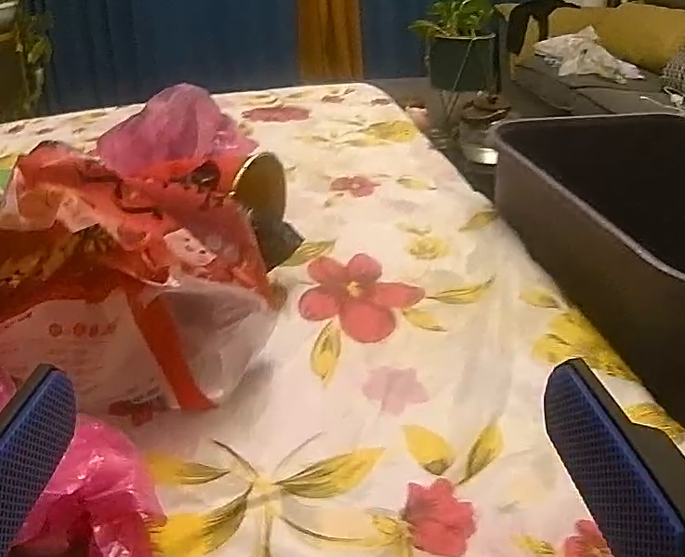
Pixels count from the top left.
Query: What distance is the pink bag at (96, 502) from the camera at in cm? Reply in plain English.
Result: The depth of the pink bag at (96, 502) is 17.0 cm.
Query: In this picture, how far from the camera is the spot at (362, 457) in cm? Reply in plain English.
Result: The distance between the lens and the spot at (362, 457) is 23.0 cm.
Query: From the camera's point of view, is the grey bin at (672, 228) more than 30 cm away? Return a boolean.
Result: True
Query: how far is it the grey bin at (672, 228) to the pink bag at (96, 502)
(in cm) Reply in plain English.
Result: The 3D distance between the grey bin at (672, 228) and the pink bag at (96, 502) comes to 48.9 cm.
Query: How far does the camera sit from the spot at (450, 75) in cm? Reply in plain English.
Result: The z-distance from the camera to the spot at (450, 75) is 144.8 cm.
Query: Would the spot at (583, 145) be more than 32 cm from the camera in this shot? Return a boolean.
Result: True
